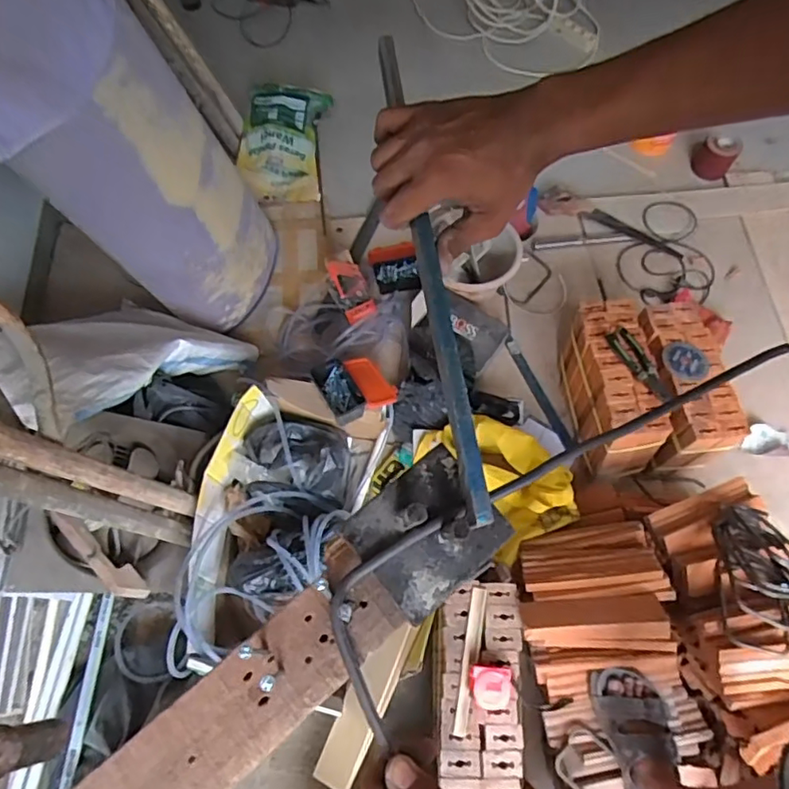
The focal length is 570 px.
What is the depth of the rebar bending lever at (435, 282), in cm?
39.6
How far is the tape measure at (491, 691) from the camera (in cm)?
96.1
